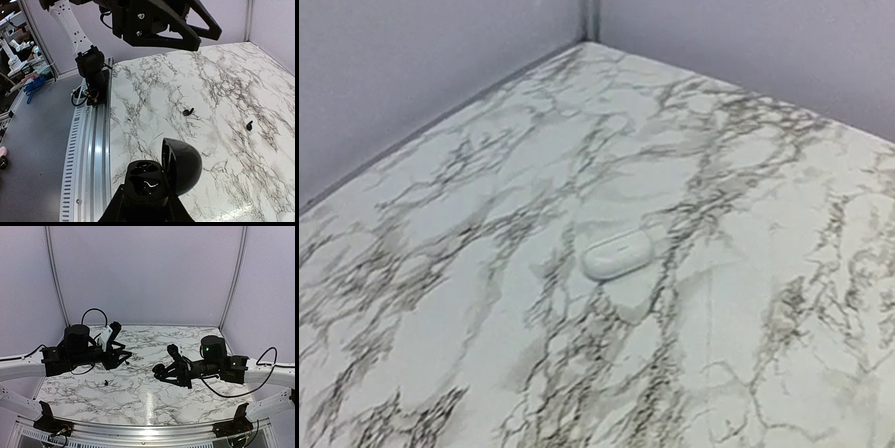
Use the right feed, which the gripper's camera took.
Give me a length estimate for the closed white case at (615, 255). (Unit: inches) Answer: Judging from the image, the closed white case at (615, 255) is about 2.7 inches long.
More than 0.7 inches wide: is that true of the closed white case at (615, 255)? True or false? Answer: true
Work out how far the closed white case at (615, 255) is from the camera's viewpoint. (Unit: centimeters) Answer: In this image, the depth of the closed white case at (615, 255) is roughly 46.0 centimeters.
